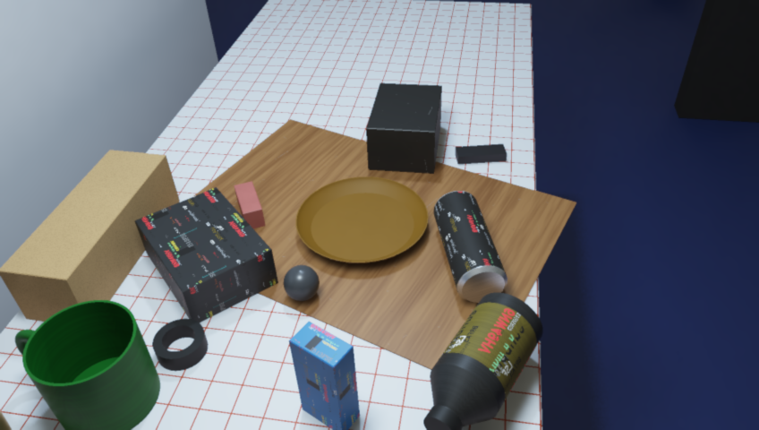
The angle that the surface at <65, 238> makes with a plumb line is 90 degrees.
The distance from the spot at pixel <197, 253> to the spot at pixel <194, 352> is 108 millimeters.
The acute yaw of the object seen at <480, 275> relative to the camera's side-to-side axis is 83 degrees.
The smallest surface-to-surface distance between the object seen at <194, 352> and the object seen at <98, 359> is 6 millimeters.
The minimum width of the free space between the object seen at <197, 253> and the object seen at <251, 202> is 12 millimeters.
